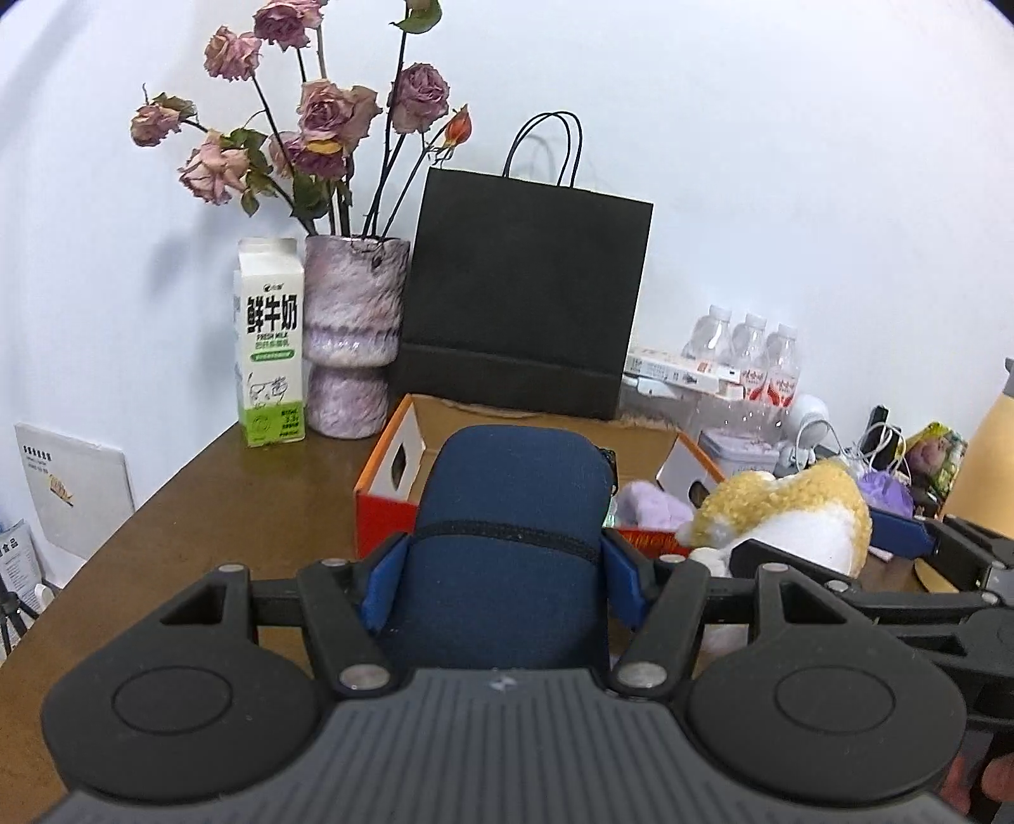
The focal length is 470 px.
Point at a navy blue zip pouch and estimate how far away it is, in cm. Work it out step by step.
Location: (516, 488)
Edges: (409, 546), (602, 552)
Size in pixels = √((602 - 409)² + (552 - 546)²) = 193 px
Physical size ≈ 5.7 cm
Distance from the camera = focal length × physical size / size in pixels = 470 × 5.7 / 193 = 13.9 cm
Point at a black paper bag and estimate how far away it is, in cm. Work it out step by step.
Location: (526, 304)
Edges: (408, 278), (633, 313)
Size in pixels = √((633 - 408)² + (313 - 278)²) = 228 px
Physical size ≈ 25.1 cm
Distance from the camera = focal length × physical size / size in pixels = 470 × 25.1 / 228 = 51.7 cm
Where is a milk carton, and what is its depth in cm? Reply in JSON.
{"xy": [269, 342], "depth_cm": 46.7}
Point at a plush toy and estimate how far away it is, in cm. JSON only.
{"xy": [792, 513], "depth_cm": 17.5}
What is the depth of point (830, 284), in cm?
59.8
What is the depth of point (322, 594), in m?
0.085
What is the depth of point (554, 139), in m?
0.538
